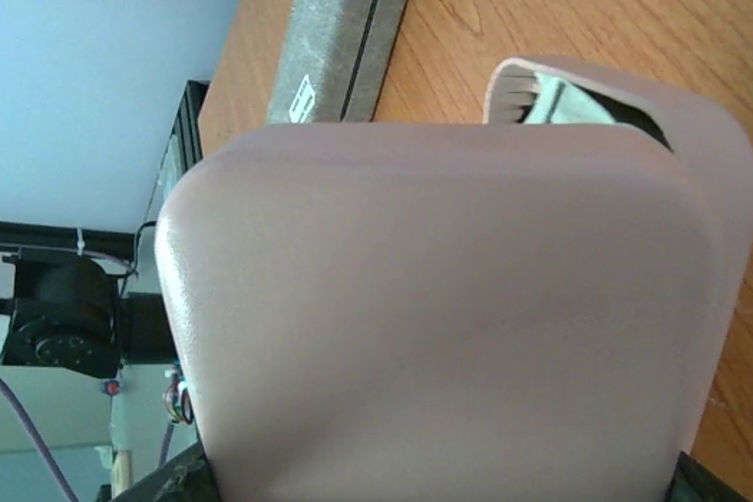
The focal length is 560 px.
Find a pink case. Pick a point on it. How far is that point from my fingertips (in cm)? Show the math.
Where the fingertips would meet: pixel (435, 466), depth ≈ 9.6 cm
Pink case: pixel (451, 332), depth ≈ 6.4 cm
Ahead = object depth - fingertip depth = 6.4 - 9.6 = -3.2 cm
Right of the fingertips ≈ 0.1 cm
Down from the fingertips ≈ -2.6 cm
Distance = √(ahead² + right² + down²) = √((-3.2)² + 0.1² + (-2.6)²) = 4.1 cm
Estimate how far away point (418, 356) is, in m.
0.07
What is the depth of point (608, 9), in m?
0.18
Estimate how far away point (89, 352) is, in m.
0.42
